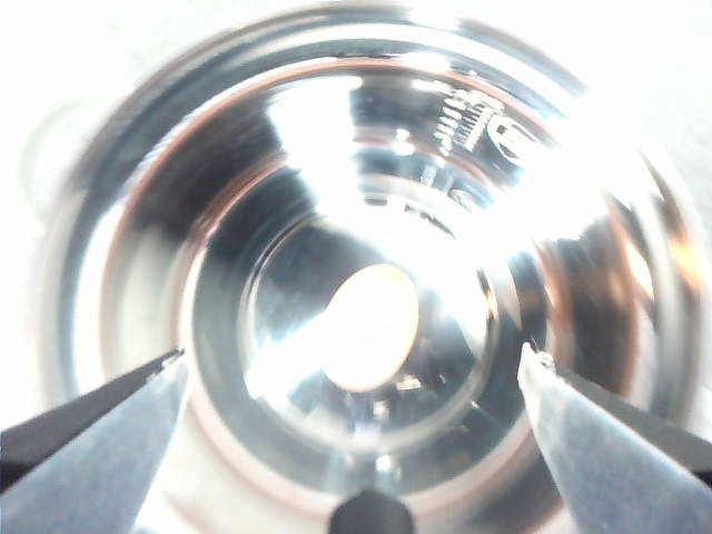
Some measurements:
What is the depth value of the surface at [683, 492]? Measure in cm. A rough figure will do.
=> ~6 centimetres.
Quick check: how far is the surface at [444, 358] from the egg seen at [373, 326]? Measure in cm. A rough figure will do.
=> ~4 centimetres.
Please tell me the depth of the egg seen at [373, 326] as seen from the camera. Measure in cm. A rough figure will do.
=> ~28 centimetres.
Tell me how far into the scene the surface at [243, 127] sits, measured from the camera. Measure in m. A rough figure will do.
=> ~0.21 metres.
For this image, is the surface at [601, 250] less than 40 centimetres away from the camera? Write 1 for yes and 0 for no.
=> 1
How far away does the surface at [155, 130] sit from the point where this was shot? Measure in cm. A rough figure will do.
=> ~19 centimetres.
